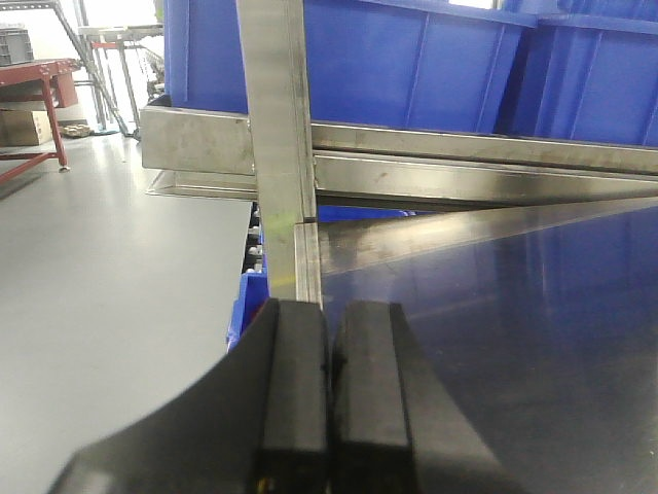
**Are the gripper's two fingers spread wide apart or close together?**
Close together

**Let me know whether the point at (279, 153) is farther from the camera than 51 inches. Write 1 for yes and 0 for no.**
0

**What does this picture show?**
A dark two-fingered gripper points at a shiny metal surface and a metal frame, with large blue bins on the frame and a red table in the background at the left.

